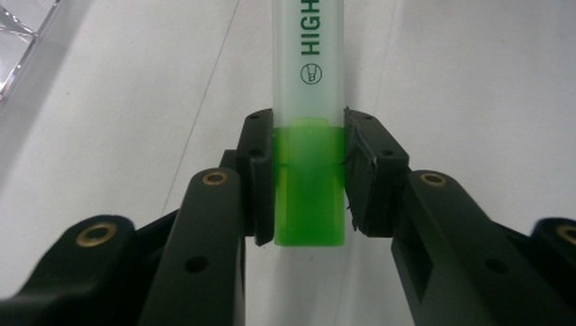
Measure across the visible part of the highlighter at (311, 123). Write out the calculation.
True size ~ 2.2 cm
Opposite edges: (273, 123), (343, 123)
Size in pixels = 343 - 273 = 70 px
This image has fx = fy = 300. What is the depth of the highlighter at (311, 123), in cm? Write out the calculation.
Distance from the camera = focal length * true size / size in pixels = 300 * 2.2 / 70 = 9.4 cm
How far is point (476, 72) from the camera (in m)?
0.161
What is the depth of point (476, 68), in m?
0.162
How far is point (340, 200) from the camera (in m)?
0.092
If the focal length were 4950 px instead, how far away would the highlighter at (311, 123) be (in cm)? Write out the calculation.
Distance from the camera = focal length * true size / size in pixels = 4950 * 2.2 / 70 = 155.6 cm
